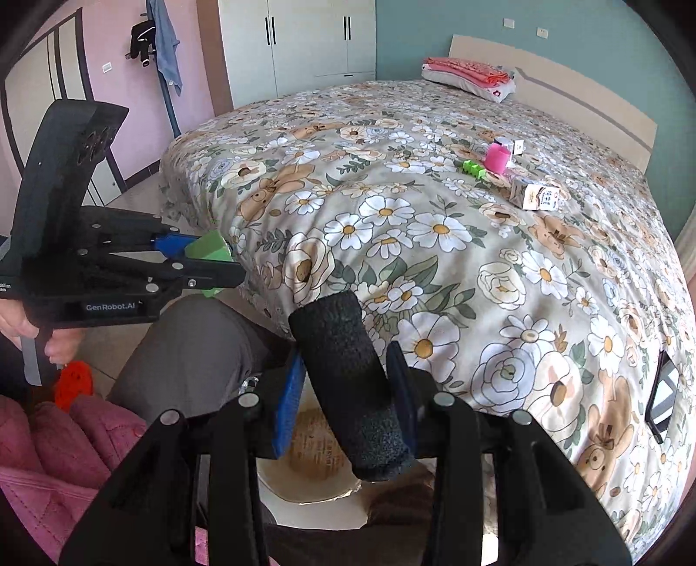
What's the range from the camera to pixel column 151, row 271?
Around 113 millimetres.
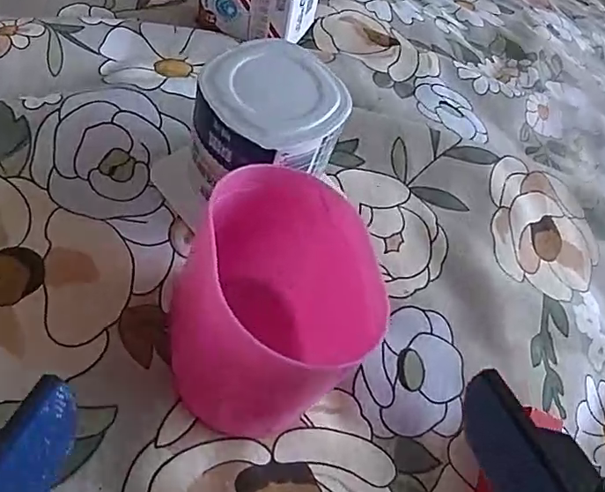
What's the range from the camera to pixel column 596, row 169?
Around 326 millimetres.
